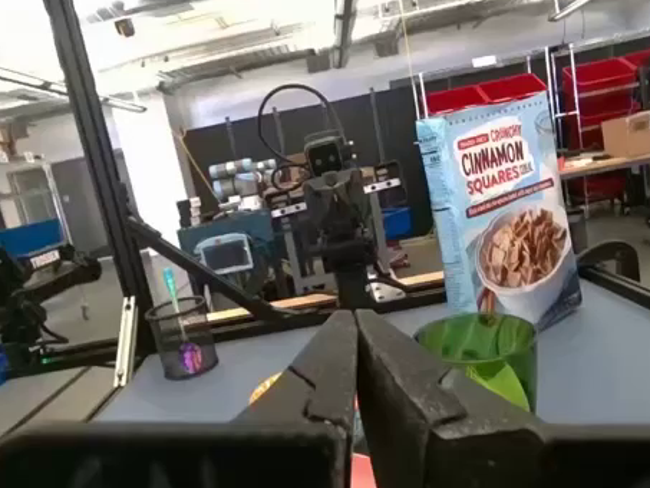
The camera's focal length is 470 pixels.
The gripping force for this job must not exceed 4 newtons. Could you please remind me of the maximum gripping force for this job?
The maximum gripping force is 4 newtons.
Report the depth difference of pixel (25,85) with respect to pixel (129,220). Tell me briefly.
By about 3.73 m.
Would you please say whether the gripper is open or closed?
The gripper is closed, with its fingertips together.
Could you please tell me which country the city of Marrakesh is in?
Marrakesh is in Morocco.
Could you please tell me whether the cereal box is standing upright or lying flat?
The cereal box is standing upright.
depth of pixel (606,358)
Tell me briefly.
Somewhere near 0.50 m.
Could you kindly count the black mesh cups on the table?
There is one black mesh cup on the table.
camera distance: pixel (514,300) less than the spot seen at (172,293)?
yes
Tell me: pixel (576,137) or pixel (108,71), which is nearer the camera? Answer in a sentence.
Pixel (576,137) is nearer the lens.
